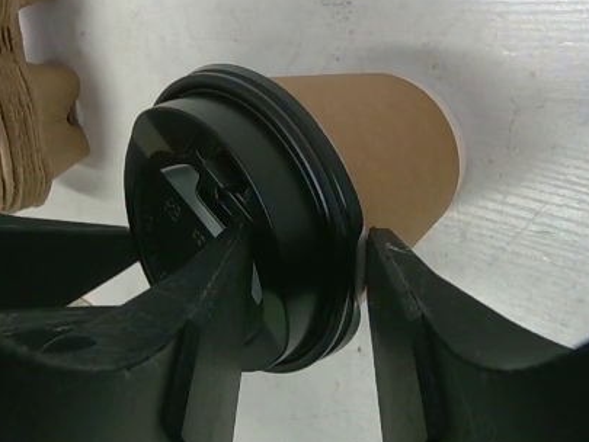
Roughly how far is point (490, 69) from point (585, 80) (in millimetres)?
32

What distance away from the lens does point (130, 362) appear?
64 mm

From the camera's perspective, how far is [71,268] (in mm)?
210

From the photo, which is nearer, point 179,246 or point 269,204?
point 269,204

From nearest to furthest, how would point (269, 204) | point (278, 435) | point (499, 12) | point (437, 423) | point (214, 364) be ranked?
point (437, 423), point (214, 364), point (269, 204), point (499, 12), point (278, 435)

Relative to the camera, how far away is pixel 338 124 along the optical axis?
0.15 metres

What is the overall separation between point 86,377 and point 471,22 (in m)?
0.19

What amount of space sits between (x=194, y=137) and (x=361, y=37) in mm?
110

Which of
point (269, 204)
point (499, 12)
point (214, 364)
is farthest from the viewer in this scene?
point (499, 12)

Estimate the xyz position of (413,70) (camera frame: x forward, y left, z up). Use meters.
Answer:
(0.215, -0.046, 0.058)

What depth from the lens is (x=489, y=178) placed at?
0.687 ft

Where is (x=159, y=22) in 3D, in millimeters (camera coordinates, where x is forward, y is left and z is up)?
(302, 73, 107)

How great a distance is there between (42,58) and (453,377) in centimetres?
39.9

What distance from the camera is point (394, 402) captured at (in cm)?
10.5

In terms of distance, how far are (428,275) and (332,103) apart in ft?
0.21

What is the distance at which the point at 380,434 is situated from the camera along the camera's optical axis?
29.4 centimetres

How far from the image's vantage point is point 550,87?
0.604 feet

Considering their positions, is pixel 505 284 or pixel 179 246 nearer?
pixel 179 246

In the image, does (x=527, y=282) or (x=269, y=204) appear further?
(x=527, y=282)

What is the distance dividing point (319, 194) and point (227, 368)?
0.146ft

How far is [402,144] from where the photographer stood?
6.68 inches

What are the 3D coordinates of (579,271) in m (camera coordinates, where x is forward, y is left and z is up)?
(0.199, -0.101, -0.018)

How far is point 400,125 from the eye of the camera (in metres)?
0.17
